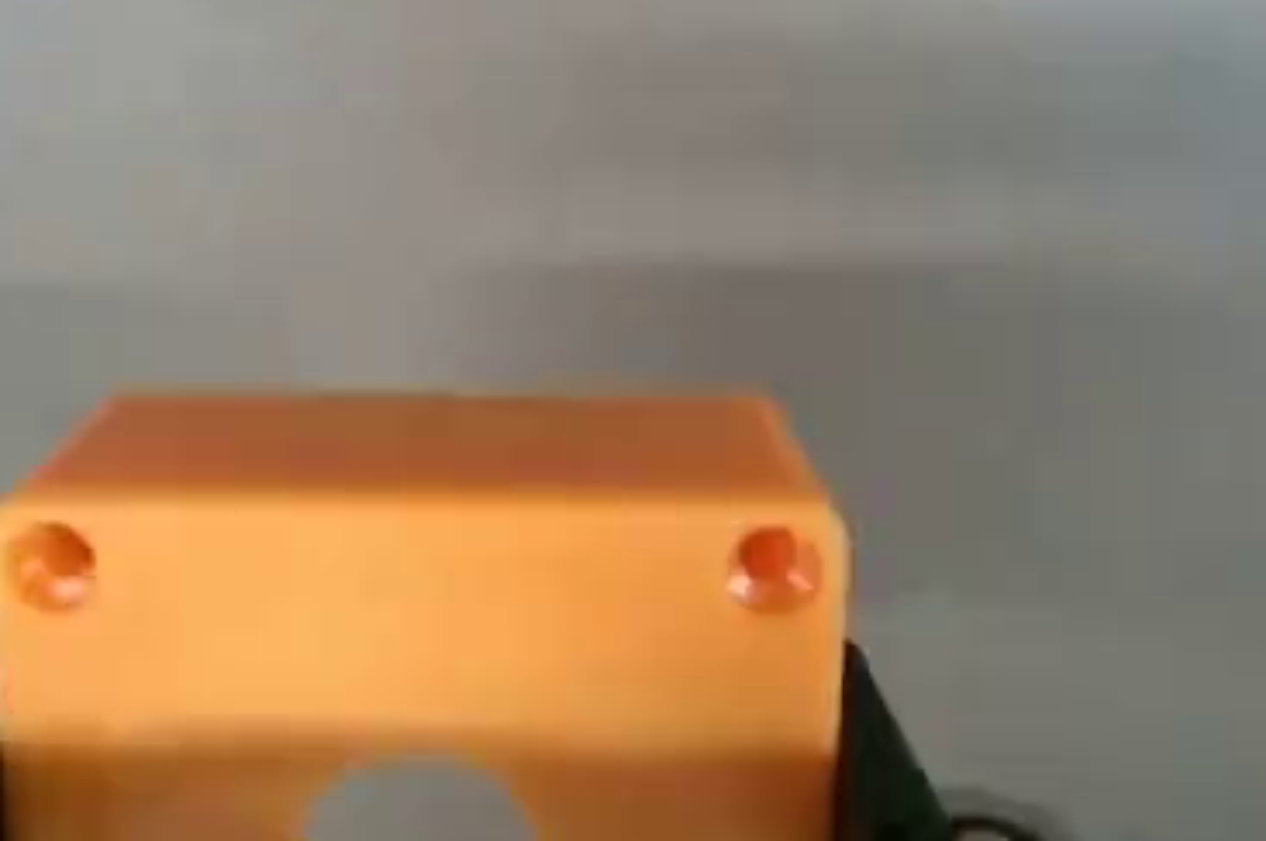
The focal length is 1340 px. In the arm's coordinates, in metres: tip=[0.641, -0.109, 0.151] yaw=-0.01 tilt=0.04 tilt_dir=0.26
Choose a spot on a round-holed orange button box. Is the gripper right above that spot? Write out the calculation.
Round-holed orange button box: at (415, 694)
Where the gripper would land: (463, 381)
Gap right in the image ≈ -0.001 m
Gap up in the image ≈ 0.014 m, after correcting for the viewing angle (in raw pixels, the point is below the landing spot)
Image right, in the arm's axes = (cos(yaw), sin(yaw)) = (cos(-0.01), sin(-0.01)) = (1.000, -0.010)
Image up, in the arm's axes = (-sin(yaw), cos(yaw)) = (0.010, 1.000)
Move = gap right × image right + gap up × image up = -0.001 × (1.000, -0.010) + 0.014 × (0.010, 1.000) = (-0.001, 0.014) m
Target = tip + move = (0.641, -0.109) + (-0.001, 0.014) = (0.640, -0.095) m
Length of the move = √((-0.001)² + 0.014²) = 0.014 m
Lined up (within 0.02 m)? 0.014 < 0.02, so yes
